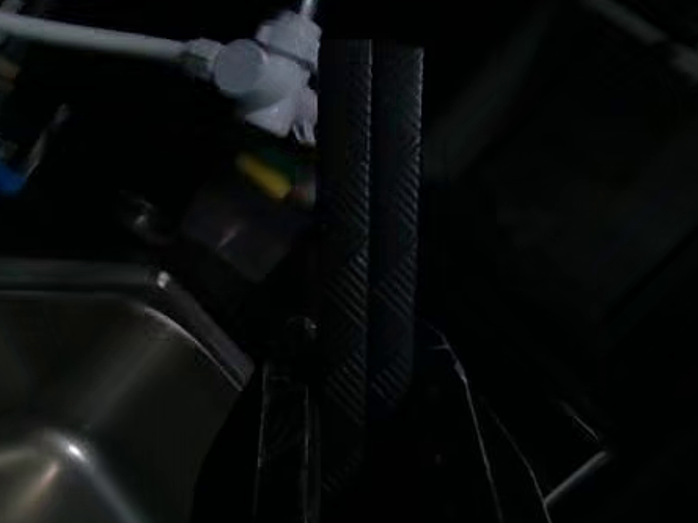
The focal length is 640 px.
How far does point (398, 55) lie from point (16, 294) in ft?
1.43

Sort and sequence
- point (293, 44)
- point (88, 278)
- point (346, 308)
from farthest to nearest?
point (88, 278) > point (293, 44) > point (346, 308)

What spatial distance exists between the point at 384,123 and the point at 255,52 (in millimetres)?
231

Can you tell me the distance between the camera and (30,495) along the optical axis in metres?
0.55

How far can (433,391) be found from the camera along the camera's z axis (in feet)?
0.27

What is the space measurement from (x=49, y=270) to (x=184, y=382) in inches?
6.89

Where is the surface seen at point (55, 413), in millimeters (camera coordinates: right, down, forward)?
(-270, 140, 574)

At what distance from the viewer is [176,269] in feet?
2.07

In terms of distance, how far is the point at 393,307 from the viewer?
0.09 meters

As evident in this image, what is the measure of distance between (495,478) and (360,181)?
0.04 m

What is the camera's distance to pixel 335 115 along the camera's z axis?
85mm

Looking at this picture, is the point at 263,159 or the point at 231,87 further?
the point at 263,159

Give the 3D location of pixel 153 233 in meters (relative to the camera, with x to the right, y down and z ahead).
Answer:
(-0.198, -0.029, 0.637)

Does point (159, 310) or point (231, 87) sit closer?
point (231, 87)

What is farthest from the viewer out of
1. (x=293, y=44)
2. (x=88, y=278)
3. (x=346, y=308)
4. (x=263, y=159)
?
(x=263, y=159)

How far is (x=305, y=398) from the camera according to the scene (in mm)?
77

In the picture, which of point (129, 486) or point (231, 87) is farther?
point (129, 486)

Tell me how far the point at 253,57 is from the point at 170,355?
1.196ft

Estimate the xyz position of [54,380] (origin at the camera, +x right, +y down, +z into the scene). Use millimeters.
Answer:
(-259, 105, 546)

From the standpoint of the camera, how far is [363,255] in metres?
0.09

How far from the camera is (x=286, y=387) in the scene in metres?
0.08

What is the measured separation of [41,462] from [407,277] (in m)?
0.59

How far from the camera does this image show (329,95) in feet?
0.28
